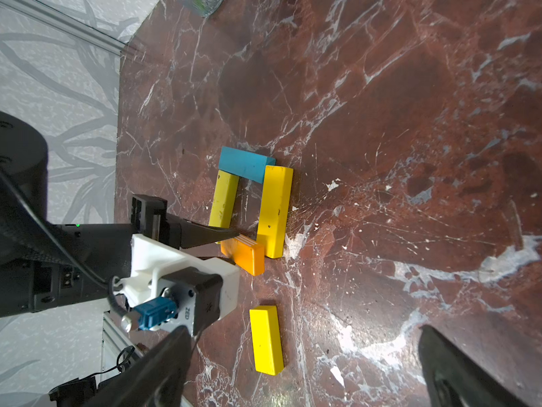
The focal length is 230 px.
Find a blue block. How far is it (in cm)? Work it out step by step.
Location: (245, 163)
Edge pixels: (243, 177), (249, 152)
Size in the image = sqrt((249 - 243)**2 + (177 - 152)**2) = 26 px
Real size ~ 2.9 cm
Distance = focal length * real size / size in the image = 230 * 2.9 / 26 = 25.7 cm
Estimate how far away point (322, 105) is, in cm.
22.7
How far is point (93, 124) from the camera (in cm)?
64.6
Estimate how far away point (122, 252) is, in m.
0.183
